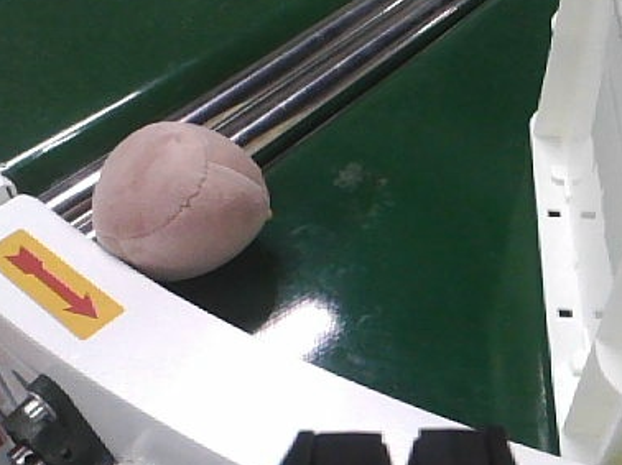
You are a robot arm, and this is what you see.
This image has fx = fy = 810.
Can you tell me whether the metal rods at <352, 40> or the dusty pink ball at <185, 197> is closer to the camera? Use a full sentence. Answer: The metal rods at <352, 40> and the dusty pink ball at <185, 197> differ in depth, and the closer of them is the dusty pink ball.
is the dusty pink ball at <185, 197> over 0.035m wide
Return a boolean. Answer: True
